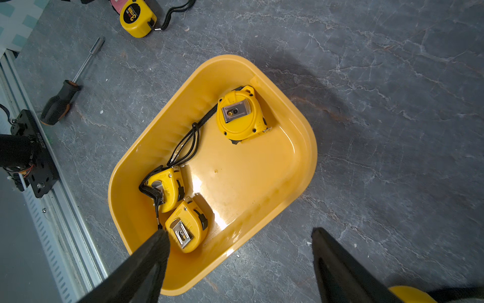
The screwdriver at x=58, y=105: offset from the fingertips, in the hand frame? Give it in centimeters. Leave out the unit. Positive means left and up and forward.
(35.9, 0.6, 26.6)
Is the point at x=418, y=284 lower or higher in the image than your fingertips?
lower
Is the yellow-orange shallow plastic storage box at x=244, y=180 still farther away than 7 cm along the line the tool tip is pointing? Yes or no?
yes
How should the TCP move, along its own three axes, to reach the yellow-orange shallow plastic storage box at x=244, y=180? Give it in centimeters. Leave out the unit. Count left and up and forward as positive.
(-0.7, -5.3, 12.4)
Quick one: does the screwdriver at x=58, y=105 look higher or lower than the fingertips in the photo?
higher
